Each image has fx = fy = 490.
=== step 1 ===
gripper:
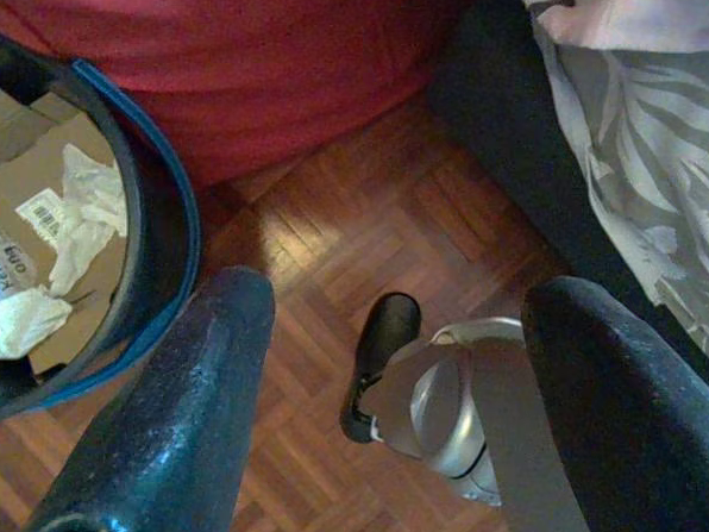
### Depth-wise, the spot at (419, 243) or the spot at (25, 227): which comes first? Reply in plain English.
Depth-wise, of the spot at (419, 243) and the spot at (25, 227), the nearer is the spot at (25, 227).

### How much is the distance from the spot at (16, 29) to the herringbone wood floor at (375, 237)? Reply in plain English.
The Euclidean distance from the spot at (16, 29) to the herringbone wood floor at (375, 237) measures 42.5 cm.

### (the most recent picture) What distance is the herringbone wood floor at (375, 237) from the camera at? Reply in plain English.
The camera is separated from the herringbone wood floor at (375, 237) by 64.2 cm.

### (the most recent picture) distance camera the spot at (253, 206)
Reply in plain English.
The range from the camera to the spot at (253, 206) is 64.1 cm.

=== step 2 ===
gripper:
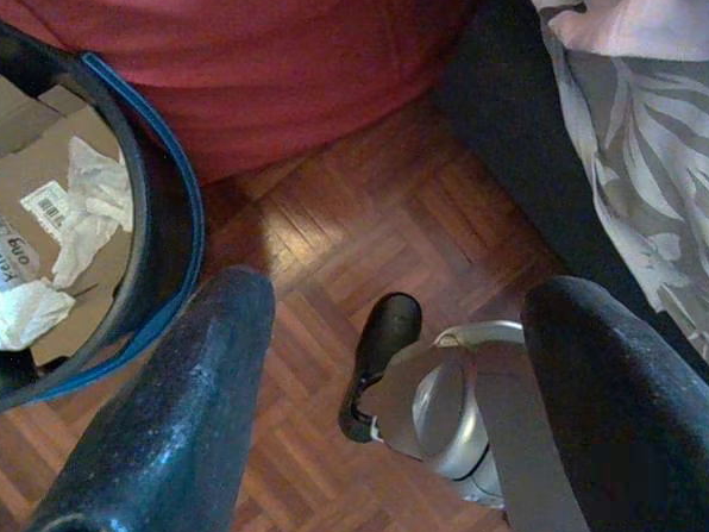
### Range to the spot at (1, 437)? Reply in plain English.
The spot at (1, 437) appears at a camera distance of 63.4 cm.

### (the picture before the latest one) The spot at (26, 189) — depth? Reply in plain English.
The distance from the camera to the spot at (26, 189) is 50.8 cm.

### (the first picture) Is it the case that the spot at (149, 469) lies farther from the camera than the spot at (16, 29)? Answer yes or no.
no

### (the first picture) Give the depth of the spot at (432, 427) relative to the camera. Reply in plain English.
The camera sees the spot at (432, 427) at a depth of 27.6 cm.

